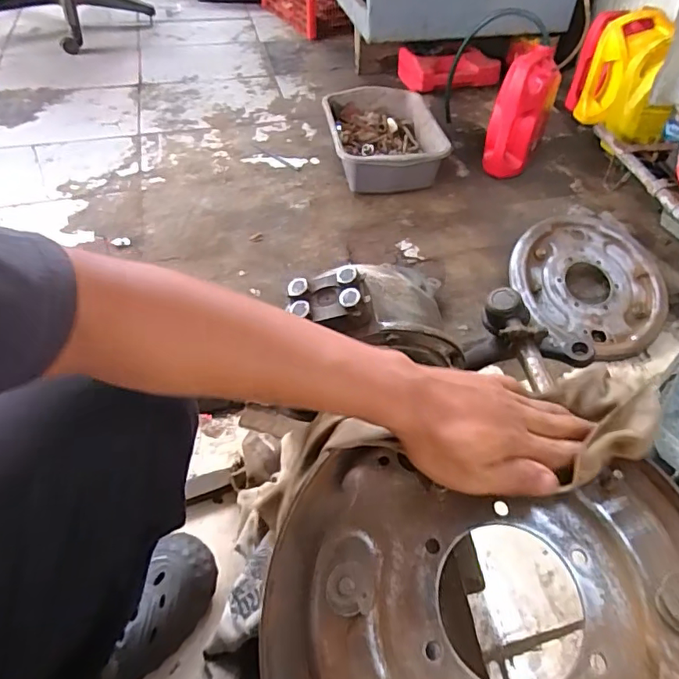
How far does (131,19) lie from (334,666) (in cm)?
175.9

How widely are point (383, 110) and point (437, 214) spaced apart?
34.1 centimetres

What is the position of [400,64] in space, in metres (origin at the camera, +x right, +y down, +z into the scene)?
(0.179, -0.806, 1.410)

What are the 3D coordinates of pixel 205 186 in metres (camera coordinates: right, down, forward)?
(-0.300, -0.354, 1.166)

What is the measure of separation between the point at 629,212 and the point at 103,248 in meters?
1.138

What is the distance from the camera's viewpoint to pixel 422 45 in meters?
1.292

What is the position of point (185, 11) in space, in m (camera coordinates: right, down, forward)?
(-0.499, -1.075, 1.611)

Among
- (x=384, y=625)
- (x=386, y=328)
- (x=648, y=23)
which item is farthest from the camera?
(x=648, y=23)

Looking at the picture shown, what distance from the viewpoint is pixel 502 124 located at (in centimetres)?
110.0

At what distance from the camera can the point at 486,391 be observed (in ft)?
1.226

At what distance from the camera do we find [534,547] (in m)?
0.715

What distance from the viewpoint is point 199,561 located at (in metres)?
0.664

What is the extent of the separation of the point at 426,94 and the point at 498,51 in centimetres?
22.5

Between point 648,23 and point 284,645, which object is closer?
point 284,645

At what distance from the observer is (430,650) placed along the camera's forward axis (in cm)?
33.3

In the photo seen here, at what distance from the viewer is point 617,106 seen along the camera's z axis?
1.130 m

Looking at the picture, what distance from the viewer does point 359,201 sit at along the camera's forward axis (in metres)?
1.136

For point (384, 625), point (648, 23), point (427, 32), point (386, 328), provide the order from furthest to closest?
point (427, 32) → point (648, 23) → point (386, 328) → point (384, 625)

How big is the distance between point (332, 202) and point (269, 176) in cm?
17.8

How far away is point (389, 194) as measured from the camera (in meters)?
1.140

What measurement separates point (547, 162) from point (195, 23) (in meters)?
1.182

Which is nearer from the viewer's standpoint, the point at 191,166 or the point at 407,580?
the point at 407,580
